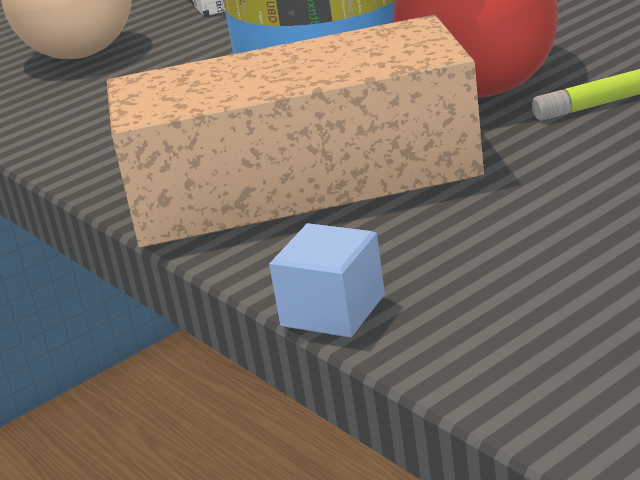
- Depth reading at the spot at pixel x=474, y=162 in inches?
- Around 19.1 in.
- is the block at x=327, y=279 more distant from the lens than the box at x=295, y=128
(yes/no)
- No.
- How far into the scene is the spot at pixel x=391, y=134, counting from the camera in inches?
- Around 18.6 in.
- camera to the spot at pixel x=322, y=226 distance pls
Give it in inches.
- Around 16.4 in.
